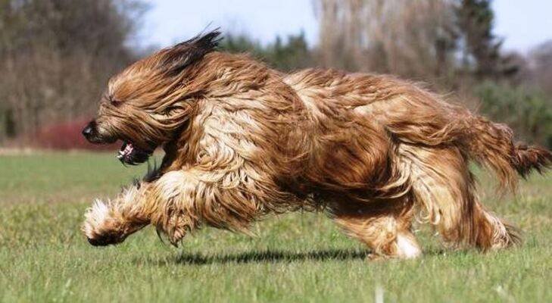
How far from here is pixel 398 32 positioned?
154ft

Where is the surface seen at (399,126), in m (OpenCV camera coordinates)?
(0.78, -0.16, 6.64)

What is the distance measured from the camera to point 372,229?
700 cm

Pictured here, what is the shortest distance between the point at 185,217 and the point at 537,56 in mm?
60904

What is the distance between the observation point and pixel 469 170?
279 inches

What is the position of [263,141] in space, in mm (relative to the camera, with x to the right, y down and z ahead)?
(-71, -60, 6188)

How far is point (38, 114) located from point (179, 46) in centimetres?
4661

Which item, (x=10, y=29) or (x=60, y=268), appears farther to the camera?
(x=10, y=29)

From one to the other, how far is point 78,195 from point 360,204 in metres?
10.7

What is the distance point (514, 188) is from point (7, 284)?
3.55 m

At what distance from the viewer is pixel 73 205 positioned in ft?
41.4

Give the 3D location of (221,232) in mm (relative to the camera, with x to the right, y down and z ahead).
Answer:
(-495, 733, 9578)

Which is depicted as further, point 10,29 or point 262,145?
point 10,29

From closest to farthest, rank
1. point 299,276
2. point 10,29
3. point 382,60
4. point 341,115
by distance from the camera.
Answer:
point 299,276
point 341,115
point 382,60
point 10,29

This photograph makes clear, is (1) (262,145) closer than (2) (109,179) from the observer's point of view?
Yes

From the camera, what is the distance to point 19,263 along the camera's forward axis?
6.71 metres

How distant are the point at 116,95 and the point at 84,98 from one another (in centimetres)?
4664

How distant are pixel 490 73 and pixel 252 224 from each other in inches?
1912

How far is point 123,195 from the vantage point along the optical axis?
637cm

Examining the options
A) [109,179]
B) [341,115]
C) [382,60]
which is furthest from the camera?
[382,60]

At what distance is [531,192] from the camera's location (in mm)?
15172

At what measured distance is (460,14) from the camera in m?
50.7

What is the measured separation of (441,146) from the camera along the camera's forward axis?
6758 millimetres
